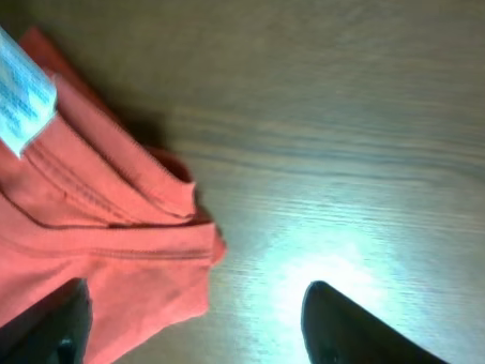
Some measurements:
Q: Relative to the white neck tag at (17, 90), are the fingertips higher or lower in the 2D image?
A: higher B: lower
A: B: lower
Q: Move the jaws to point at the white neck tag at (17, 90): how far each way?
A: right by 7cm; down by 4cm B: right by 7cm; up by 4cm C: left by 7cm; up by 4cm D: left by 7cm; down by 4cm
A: C: left by 7cm; up by 4cm
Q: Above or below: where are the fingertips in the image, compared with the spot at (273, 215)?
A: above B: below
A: B: below
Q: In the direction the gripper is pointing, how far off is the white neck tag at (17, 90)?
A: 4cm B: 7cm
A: B: 7cm
